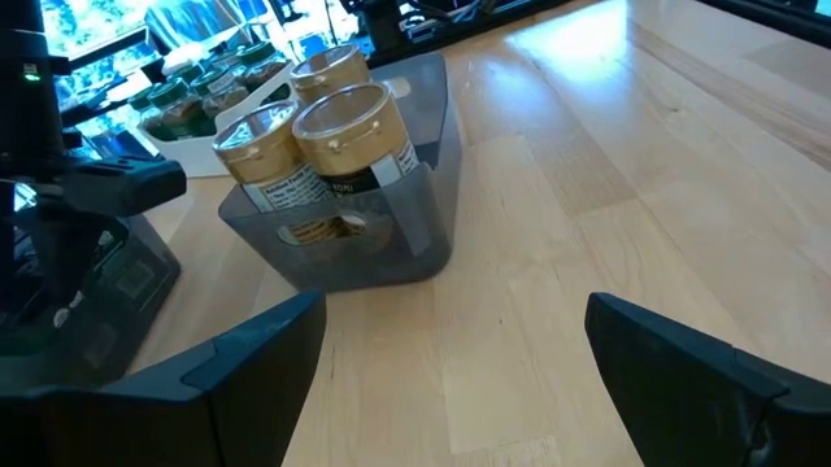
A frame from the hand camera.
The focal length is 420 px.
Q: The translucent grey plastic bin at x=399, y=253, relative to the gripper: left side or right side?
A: left
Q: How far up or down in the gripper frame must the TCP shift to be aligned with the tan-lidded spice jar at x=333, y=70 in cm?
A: 6.6 up
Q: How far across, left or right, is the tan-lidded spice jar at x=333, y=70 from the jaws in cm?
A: 7.1 left
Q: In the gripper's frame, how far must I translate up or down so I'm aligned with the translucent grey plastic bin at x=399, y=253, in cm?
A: 4.1 down
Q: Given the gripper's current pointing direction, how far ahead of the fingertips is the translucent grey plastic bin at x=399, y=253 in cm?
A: 14.2
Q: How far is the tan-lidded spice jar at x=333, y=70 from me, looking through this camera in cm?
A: 29.4
